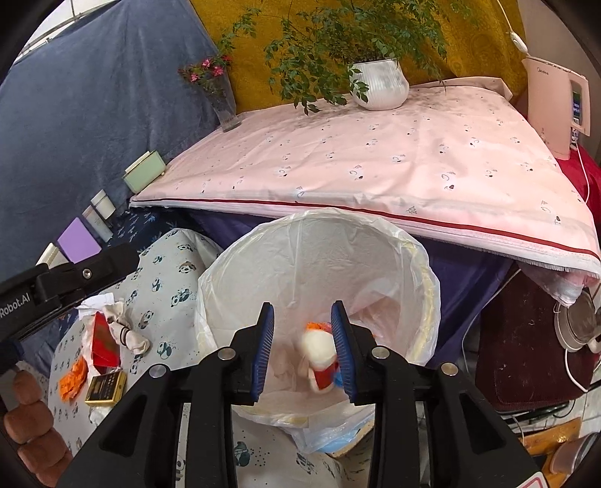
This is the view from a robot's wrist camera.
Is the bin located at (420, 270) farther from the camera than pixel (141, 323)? no
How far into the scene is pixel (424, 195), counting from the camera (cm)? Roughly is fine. 22 cm
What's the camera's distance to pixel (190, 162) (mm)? 752 mm
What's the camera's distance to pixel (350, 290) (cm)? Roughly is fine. 38 cm
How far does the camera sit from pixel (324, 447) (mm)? 192 mm
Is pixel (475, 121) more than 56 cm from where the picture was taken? no
